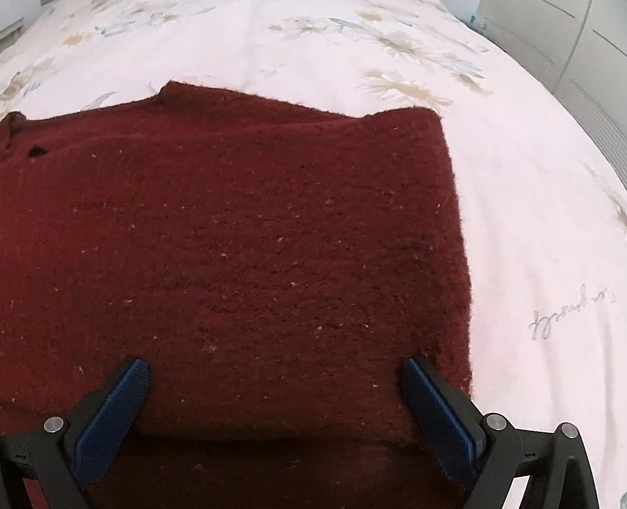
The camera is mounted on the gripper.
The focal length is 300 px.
Prompt: Is the separation between the pale floral cover located at (x=528, y=210) and the camera under 400 mm?
Response: yep

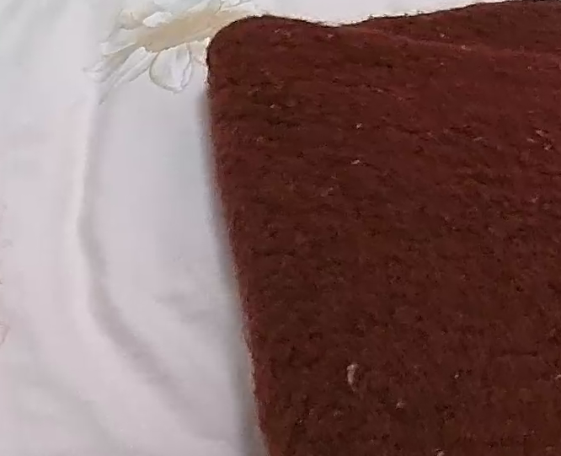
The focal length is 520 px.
Prompt: Is the separation between the sweater located at (x=538, y=310) and the camera under 170 mm?
Response: yep

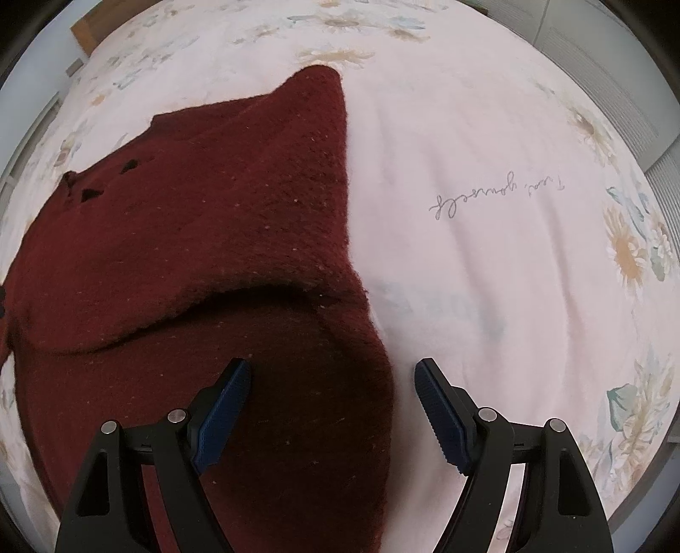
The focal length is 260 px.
Prompt: Is the separation between the sweater located at (x=191, y=238) and the camera under 90 mm?
Response: nope

